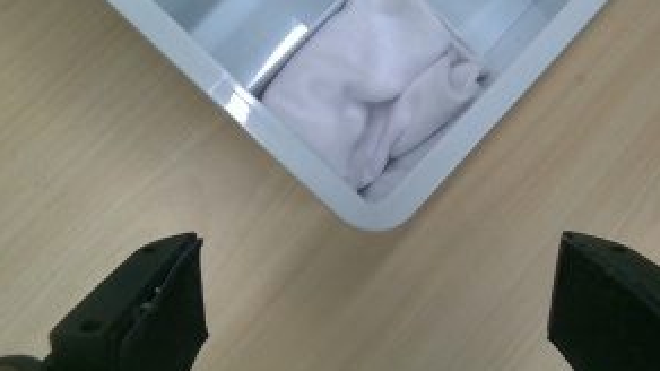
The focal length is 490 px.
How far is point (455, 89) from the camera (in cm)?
16.5
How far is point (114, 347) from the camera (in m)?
0.064
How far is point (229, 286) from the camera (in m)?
0.222
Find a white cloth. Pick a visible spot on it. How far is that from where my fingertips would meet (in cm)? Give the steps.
Where the fingertips would meet: at (374, 259), depth ≈ 11.2 cm
White cloth: at (380, 78), depth ≈ 17.8 cm
Ahead = object depth - fingertip depth = 17.8 - 11.2 = 6.6 cm
Right of the fingertips ≈ 0.9 cm
Down from the fingertips ≈ -6.2 cm
Total distance = √(ahead² + right² + down²) = √(6.6² + 0.9² + (-6.2)²) = 9.1 cm
